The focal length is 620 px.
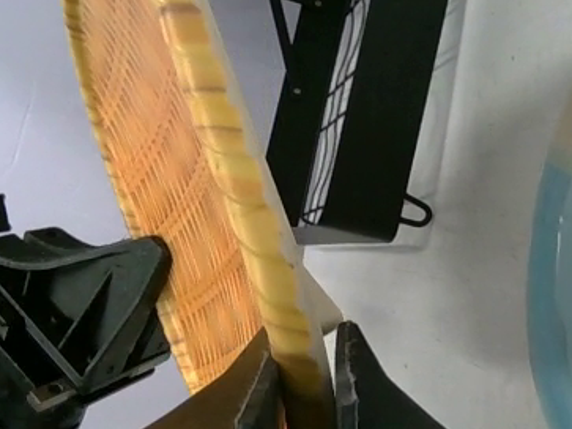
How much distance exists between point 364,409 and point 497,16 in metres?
0.317

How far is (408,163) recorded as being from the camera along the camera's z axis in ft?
1.253

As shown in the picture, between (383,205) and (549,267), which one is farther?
(383,205)

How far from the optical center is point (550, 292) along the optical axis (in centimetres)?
23.9

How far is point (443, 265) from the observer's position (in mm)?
359

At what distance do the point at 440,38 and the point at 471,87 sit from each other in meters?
0.042

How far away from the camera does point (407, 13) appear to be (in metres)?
0.383

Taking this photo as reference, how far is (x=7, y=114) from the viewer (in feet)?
2.328

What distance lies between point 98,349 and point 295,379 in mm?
208

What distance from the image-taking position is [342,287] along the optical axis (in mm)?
555

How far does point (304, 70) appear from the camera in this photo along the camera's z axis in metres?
0.659

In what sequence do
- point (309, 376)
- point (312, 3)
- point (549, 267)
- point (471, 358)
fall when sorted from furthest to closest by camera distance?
1. point (312, 3)
2. point (471, 358)
3. point (549, 267)
4. point (309, 376)

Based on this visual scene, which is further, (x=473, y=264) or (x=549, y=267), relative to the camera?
(x=473, y=264)

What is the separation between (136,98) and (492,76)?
196mm

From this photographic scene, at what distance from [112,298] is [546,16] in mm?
248

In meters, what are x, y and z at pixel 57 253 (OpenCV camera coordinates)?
(-0.114, 0.020, 0.320)

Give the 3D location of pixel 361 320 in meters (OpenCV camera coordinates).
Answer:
(0.061, 0.085, 0.485)

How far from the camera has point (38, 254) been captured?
321 millimetres

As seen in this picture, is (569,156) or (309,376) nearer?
(309,376)

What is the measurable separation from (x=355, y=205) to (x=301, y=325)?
0.855 feet

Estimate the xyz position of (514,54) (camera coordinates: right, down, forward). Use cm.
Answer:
(12.1, -8.4, 32.4)

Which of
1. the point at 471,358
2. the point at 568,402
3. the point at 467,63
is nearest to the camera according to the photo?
the point at 568,402

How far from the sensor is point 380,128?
1.234 ft
